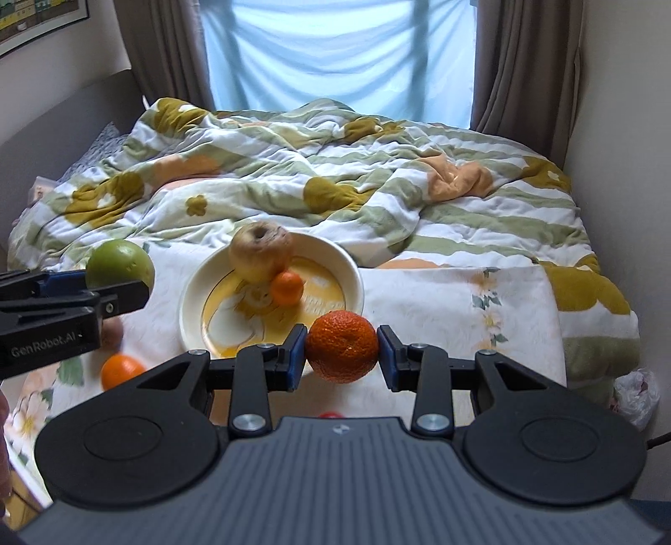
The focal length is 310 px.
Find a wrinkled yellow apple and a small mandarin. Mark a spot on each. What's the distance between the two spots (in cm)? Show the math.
Wrinkled yellow apple: at (260, 252), depth ~ 31.1 cm
Small mandarin: at (286, 287), depth ~ 31.2 cm
Offset across the image ~ 4.5 cm
Depth offset = 31.2 - 31.1 = 0.1 cm
Straight-line distance = sqrt(offset across the image**2 + depth offset**2) = sqrt(4.5**2 + 0.1**2) = 4.5 cm
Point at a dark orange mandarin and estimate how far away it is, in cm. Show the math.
Location: (342, 351)
Edge pixels: (309, 364), (374, 329)
Apparent span = sqrt((374 - 309)**2 + (364 - 329)**2) = 74 px
True span ~ 3.1 cm
Depth = focal length * true span / apparent span = 310 * 3.1 / 74 = 13.0 cm
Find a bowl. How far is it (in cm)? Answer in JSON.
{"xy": [348, 268], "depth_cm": 33.3}
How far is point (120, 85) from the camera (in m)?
1.126
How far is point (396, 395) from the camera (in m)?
0.262
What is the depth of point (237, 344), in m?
0.298
